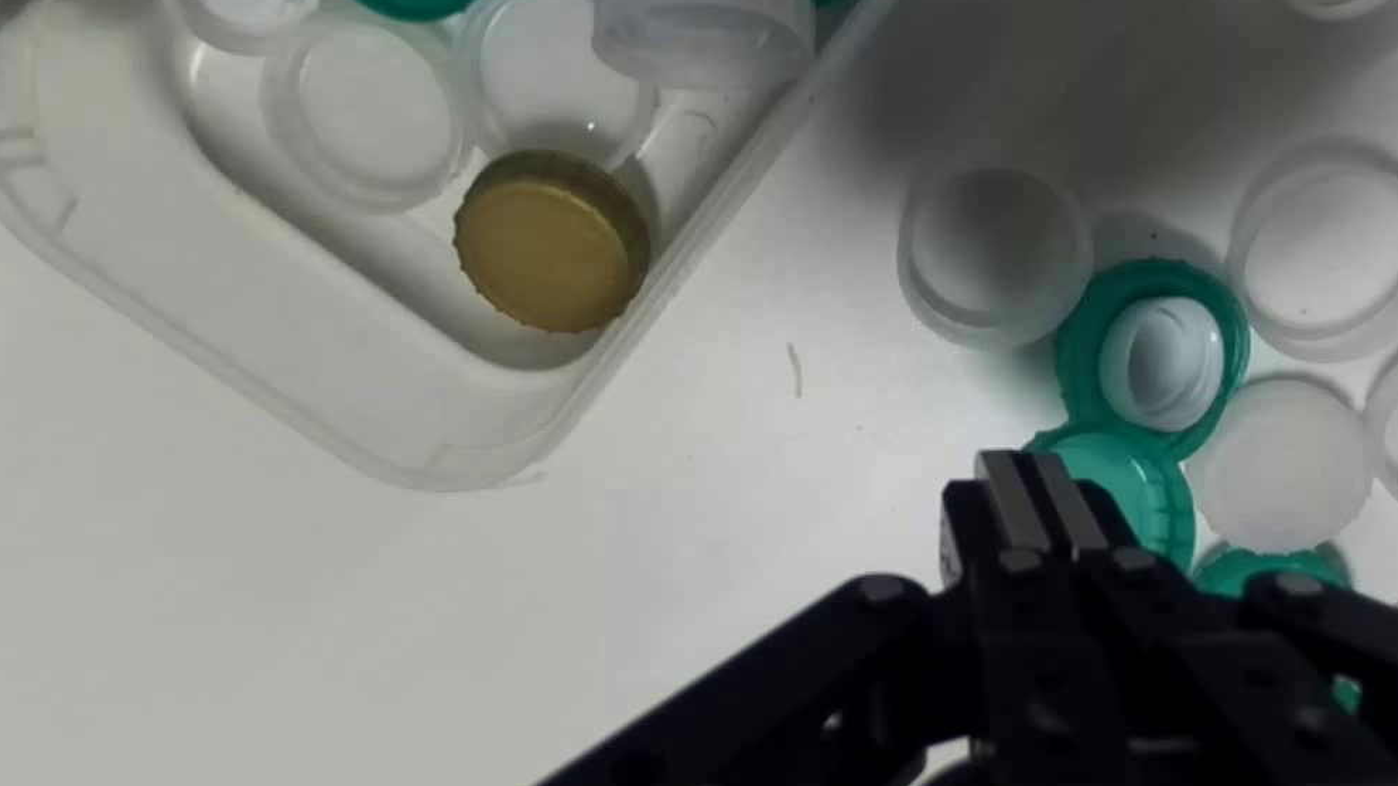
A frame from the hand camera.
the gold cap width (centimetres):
3.8
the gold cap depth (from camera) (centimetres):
19.7
